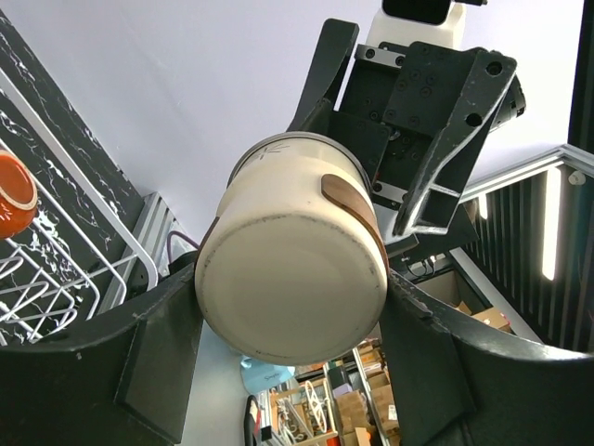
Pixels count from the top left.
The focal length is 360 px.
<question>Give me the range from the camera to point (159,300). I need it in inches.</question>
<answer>The camera is 3.9 in from point (159,300).</answer>
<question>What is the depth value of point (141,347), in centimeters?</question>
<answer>Estimated at 8.3 cm.</answer>
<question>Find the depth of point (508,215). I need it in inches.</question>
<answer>Estimated at 145.2 in.</answer>
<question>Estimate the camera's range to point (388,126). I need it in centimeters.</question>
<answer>Point (388,126) sits about 22.3 cm away.</answer>
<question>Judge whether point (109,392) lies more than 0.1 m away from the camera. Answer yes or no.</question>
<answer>no</answer>
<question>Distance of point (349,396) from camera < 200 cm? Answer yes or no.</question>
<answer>no</answer>
